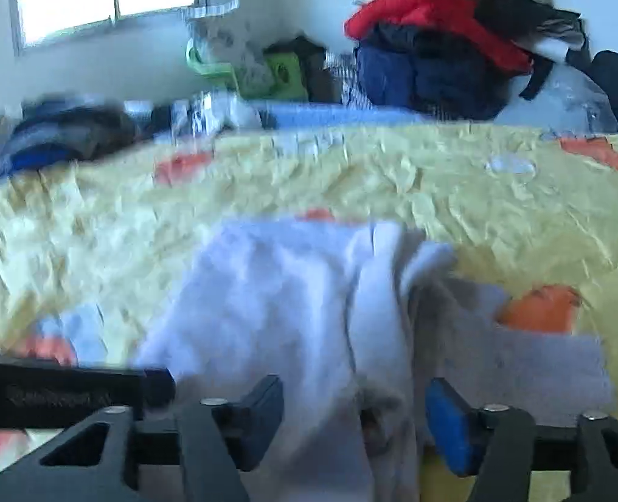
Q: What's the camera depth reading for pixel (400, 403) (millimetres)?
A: Somewhere near 168 mm.
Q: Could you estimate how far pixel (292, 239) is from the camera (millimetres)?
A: That's 332 mm.
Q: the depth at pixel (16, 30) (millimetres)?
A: Estimated at 1619 mm.
